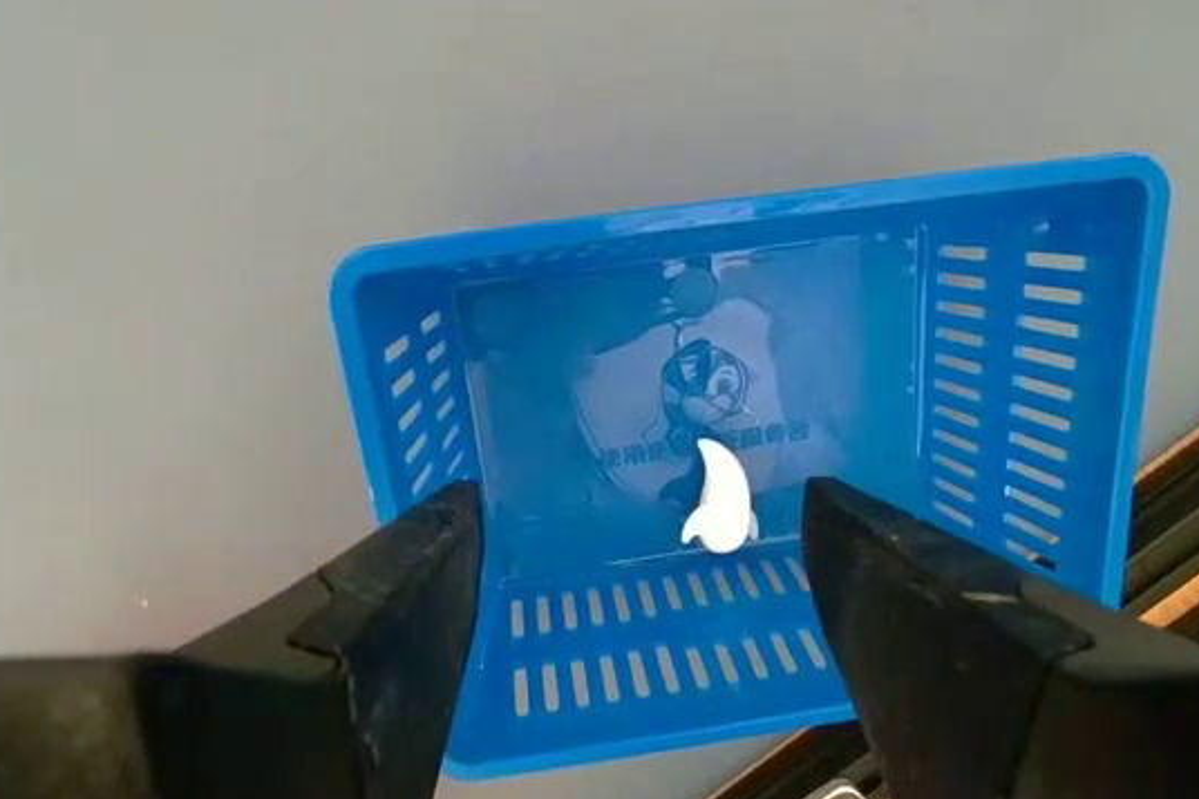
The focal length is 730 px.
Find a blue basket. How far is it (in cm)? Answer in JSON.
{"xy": [886, 327], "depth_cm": 19.3}
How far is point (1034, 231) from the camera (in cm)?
15.6
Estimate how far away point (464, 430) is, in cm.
18.2
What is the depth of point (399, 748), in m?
0.071
